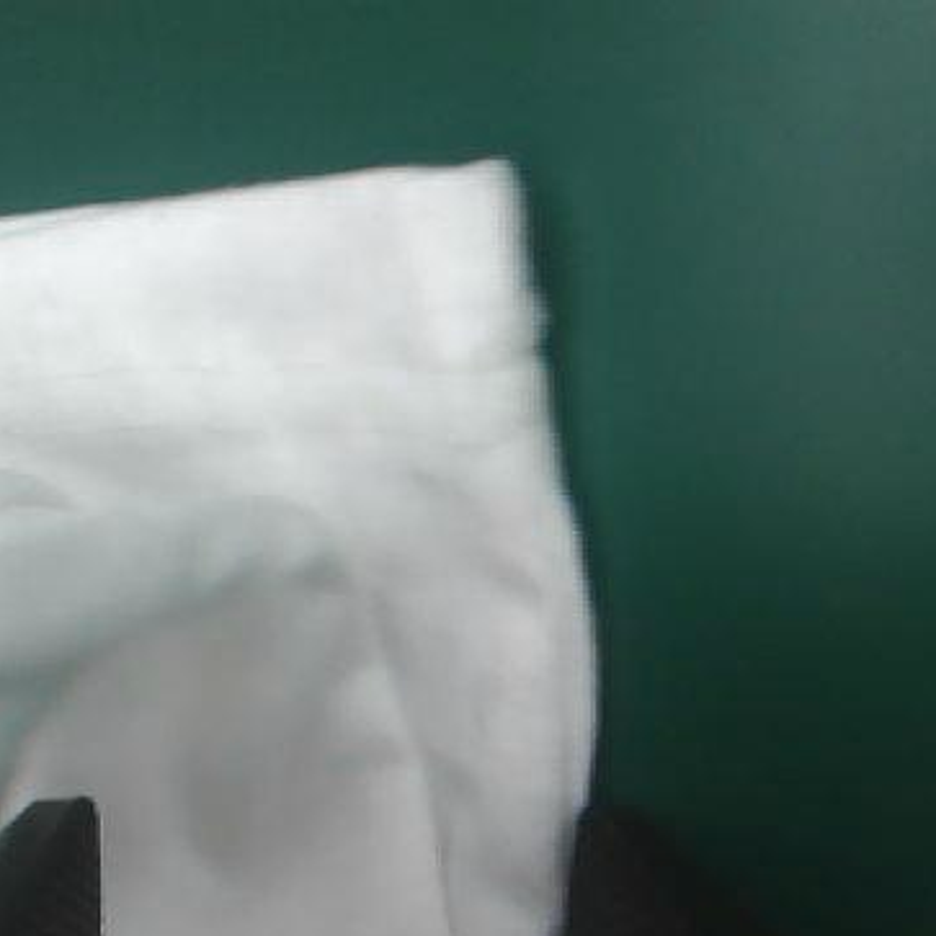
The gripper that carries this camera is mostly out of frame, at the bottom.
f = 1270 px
Question: how far r the fingers from the T-shirt located at (277, 388)
I need it in m. Round it. Number only.
Answer: 0.05

